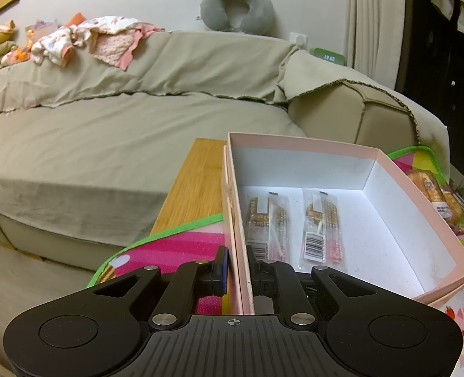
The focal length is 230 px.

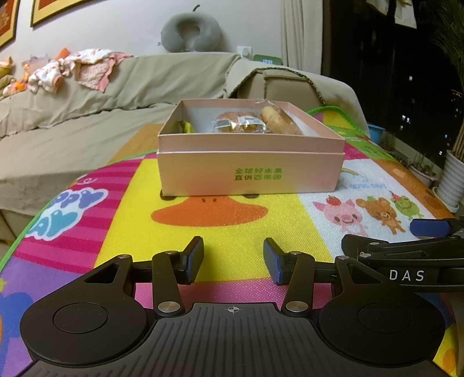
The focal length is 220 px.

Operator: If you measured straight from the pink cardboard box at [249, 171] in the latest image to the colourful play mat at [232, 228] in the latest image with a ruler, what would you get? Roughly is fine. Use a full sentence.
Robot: The pink cardboard box at [249, 171] in the latest image and the colourful play mat at [232, 228] in the latest image sit about 61 mm from each other.
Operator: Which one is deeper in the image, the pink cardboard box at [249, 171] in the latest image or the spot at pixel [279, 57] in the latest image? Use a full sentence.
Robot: Looking at the spot at pixel [279, 57] in the latest image and the pink cardboard box at [249, 171] in the latest image, the one further back is the spot at pixel [279, 57] in the latest image.
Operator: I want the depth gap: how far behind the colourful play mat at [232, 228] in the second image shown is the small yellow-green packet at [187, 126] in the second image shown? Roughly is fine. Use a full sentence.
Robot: The difference in camera distance, the small yellow-green packet at [187, 126] in the second image shown minus the colourful play mat at [232, 228] in the second image shown, is 116 mm.
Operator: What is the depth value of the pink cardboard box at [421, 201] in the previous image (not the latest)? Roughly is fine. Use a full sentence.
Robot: Measured from the camera, the pink cardboard box at [421, 201] in the previous image (not the latest) is 176 mm away.
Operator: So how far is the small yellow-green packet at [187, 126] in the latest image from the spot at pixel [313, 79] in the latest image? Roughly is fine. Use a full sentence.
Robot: Between the small yellow-green packet at [187, 126] in the latest image and the spot at pixel [313, 79] in the latest image, the distance is 339 mm.
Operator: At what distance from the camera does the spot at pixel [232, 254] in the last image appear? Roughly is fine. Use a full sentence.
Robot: In camera coordinates, the spot at pixel [232, 254] in the last image has a depth of 164 mm.
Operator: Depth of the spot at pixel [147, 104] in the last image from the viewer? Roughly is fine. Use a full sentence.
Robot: Measured from the camera, the spot at pixel [147, 104] in the last image is 958 mm away.
